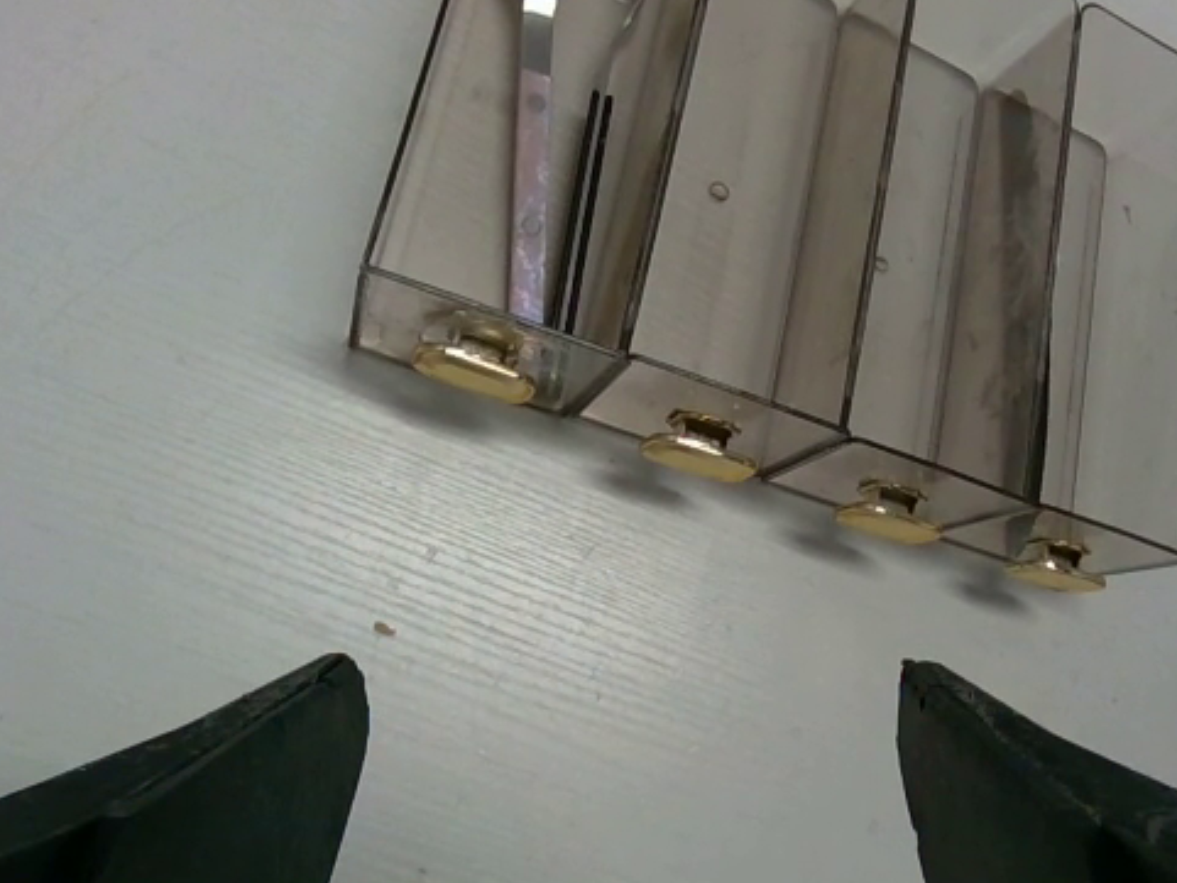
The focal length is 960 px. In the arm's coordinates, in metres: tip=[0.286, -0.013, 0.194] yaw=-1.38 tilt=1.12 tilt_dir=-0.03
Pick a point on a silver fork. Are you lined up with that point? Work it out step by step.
Silver fork: at (539, 150)
Where the gripper would land if lowered vertically: (422, 719)
Error right in the picture ≈ 0.028 m
Error up in the picture ≈ 0.202 m
Picture right, in the arm's axes = (cos(yaw), sin(yaw)) = (cos(-1.38), sin(-1.38)) = (0.190, -0.982)
Picture up, in the arm's axes = (-sin(yaw), cos(yaw)) = (0.982, 0.190)
Move = error right × picture right + error up × picture up = 0.028 × (0.190, -0.982) + 0.202 × (0.982, 0.190) = (0.204, 0.011) m
Goal = tip + move = (0.286, -0.013) + (0.204, 0.011) = (0.490, -0.002) m
Length of the move = √(0.204² + 0.011²) = 0.204 m
Lined up (within 0.02 m)? 0.204 ≥ 0.02, so no
